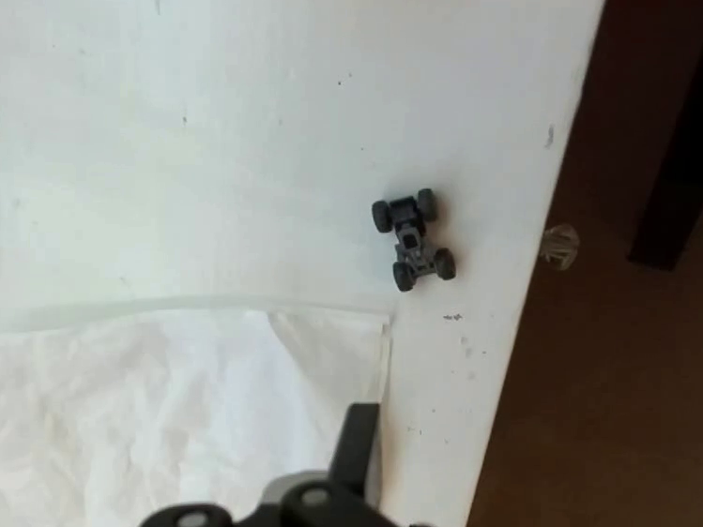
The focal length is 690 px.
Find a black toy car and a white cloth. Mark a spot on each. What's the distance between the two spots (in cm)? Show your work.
Black toy car: at (404, 214), depth ≈ 27.1 cm
White cloth: at (141, 413), depth ≈ 31.7 cm
Gap across the image ≈ 14.9 cm
Depth gap = 31.7 - 27.1 = 4.6 cm
Distance = √(gap across the image² + depth gap²) = √(14.9² + 4.6²) = 15.6 cm
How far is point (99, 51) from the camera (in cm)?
26.3
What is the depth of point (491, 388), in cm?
30.8
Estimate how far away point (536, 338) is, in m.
1.072
